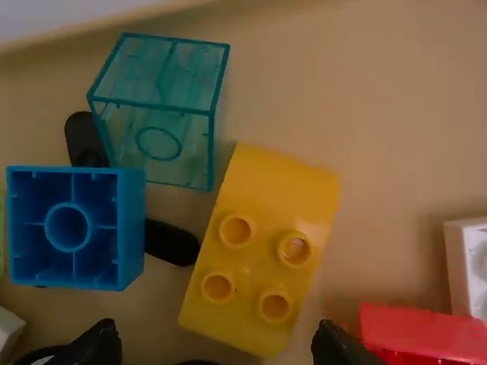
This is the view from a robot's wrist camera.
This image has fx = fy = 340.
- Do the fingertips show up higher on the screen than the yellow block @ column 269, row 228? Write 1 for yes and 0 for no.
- 0
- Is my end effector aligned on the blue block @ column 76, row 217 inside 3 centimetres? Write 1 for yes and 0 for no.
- 0
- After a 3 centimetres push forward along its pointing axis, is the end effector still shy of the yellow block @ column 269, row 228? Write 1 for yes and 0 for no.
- 0
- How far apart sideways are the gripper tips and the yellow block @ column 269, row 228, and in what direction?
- Right 1.5 centimetres
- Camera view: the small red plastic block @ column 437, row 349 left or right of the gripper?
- Right
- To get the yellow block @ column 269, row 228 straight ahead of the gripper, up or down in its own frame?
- Up
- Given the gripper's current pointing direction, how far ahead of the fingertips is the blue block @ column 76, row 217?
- 1.5 centimetres
